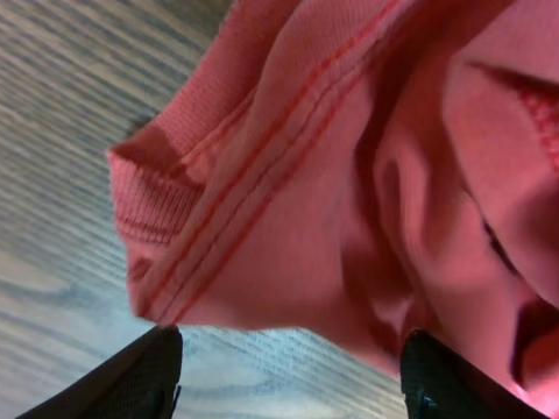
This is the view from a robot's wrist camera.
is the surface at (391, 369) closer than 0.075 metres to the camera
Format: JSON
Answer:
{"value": false}
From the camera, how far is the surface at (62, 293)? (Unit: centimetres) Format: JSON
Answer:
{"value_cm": 11.9}
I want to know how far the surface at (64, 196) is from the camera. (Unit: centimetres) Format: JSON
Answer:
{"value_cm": 10.6}
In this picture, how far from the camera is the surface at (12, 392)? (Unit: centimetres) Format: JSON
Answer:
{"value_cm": 13.8}
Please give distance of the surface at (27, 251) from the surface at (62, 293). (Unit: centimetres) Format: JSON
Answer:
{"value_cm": 1.6}
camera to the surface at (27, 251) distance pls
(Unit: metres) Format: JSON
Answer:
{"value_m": 0.114}
